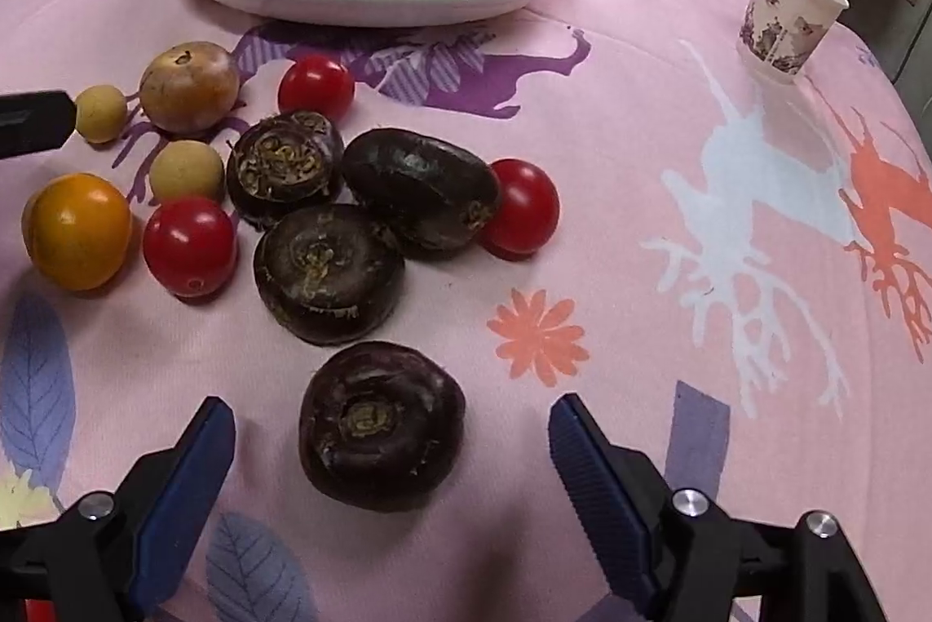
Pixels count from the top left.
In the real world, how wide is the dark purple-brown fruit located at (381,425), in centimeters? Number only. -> 4.0
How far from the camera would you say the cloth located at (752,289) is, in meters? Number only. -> 0.162
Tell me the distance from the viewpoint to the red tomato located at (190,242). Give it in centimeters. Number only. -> 13.6
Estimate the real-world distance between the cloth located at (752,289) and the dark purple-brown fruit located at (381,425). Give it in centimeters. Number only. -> 15.5
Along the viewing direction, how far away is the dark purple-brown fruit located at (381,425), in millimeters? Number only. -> 116
